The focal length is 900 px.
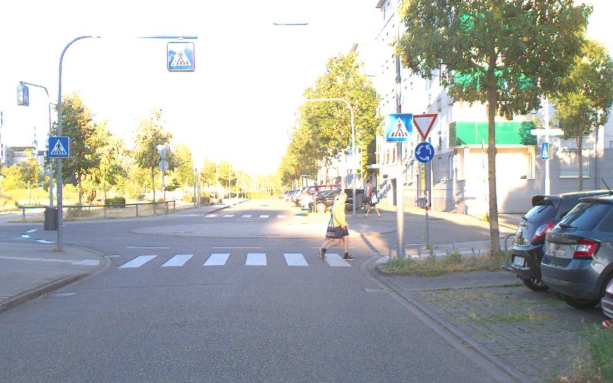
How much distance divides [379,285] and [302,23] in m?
6.04

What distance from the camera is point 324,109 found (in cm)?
5258

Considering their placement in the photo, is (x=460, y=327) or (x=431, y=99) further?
(x=431, y=99)

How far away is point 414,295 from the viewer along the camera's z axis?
14.4 metres

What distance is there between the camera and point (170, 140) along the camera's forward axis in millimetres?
57650

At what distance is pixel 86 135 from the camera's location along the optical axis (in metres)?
48.0

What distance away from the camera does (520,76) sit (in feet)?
61.0

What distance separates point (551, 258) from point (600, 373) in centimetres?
492

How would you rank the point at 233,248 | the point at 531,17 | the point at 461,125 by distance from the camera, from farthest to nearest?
1. the point at 461,125
2. the point at 233,248
3. the point at 531,17

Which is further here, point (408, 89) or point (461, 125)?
point (408, 89)

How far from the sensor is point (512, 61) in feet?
61.8

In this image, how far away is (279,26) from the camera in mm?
19501

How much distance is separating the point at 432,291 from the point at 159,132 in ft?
146

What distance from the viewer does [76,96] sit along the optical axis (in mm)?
48338

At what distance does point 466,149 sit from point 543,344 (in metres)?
39.7

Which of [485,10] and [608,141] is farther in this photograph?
[608,141]

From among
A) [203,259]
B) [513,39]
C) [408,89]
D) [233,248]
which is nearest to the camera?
[513,39]

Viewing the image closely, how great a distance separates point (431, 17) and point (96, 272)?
9153mm

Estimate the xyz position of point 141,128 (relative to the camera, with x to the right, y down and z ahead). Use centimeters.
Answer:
(-1054, -383, 5705)

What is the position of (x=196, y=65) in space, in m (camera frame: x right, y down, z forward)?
(-3.26, -3.55, 26.40)

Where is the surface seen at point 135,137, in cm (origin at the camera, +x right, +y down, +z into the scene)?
(-1099, -328, 5729)

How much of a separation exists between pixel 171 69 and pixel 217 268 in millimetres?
8388

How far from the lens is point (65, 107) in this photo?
4805 cm
